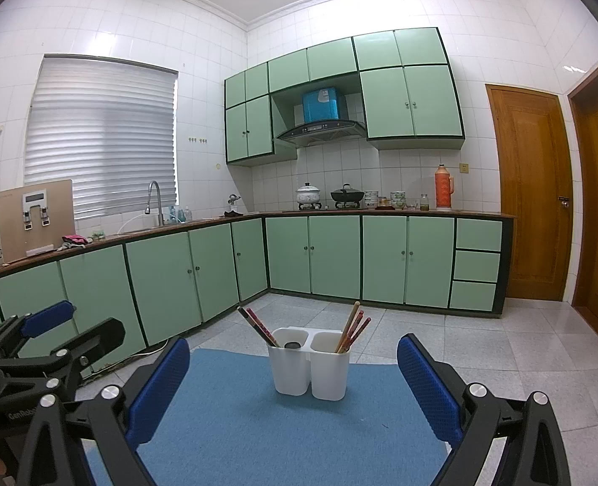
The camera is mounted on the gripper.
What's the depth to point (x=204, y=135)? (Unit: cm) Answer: I'd estimate 242.3 cm.
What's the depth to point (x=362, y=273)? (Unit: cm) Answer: I'd estimate 206.5 cm.
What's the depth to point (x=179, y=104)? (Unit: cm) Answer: I'd estimate 209.8 cm.
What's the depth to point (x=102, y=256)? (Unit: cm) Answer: I'd estimate 114.9 cm.
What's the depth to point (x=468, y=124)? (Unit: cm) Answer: I'd estimate 184.6 cm.
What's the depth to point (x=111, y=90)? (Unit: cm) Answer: I'd estimate 144.9 cm.
